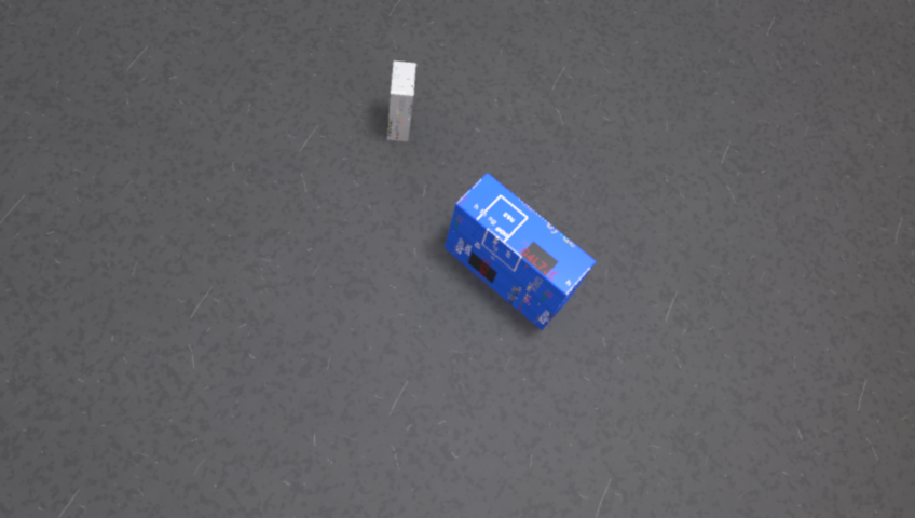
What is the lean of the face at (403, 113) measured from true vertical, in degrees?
0

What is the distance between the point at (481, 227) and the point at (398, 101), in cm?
14

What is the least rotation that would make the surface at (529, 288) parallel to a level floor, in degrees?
90

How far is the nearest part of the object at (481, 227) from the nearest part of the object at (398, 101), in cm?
9

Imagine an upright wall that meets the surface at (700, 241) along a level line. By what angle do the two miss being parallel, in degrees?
90

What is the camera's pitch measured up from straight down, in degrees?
25

